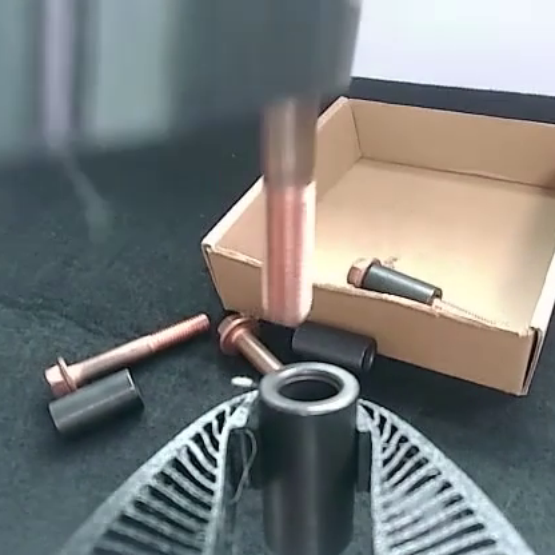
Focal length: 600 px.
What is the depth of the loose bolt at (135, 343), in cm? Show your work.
Real span ≈ 7.8 cm
Edge pixels: (48, 382), (203, 314)
Apparent span = sqrt((203 - 48)^2 + (382 - 314)^2) = 169 px
Distance = focal length * real span / apparent span = 600 * 7.8 / 169 = 27.7 cm
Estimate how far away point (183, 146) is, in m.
0.49
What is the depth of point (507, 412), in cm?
26.1
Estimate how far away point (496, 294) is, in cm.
30.3
